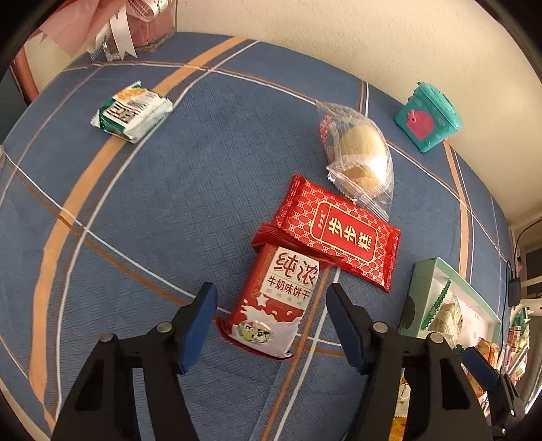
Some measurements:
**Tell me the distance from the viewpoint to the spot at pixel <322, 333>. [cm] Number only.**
13.7

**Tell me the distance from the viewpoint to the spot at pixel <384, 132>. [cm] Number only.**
21.7

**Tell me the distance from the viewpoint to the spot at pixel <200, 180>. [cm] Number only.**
15.1

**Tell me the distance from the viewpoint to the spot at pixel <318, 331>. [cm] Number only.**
13.7

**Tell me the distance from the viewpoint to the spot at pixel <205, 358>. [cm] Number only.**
11.7

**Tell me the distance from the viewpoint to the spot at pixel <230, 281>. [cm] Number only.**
13.6

